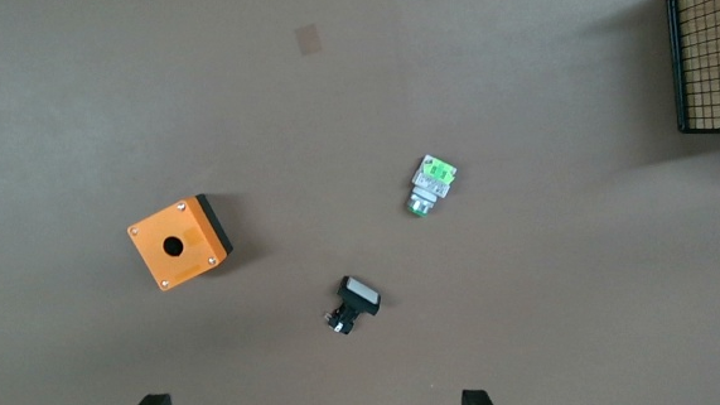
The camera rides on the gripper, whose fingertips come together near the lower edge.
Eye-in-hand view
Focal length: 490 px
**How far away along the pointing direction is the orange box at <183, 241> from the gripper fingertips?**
about 34.4 centimetres

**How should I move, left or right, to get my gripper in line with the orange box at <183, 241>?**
left

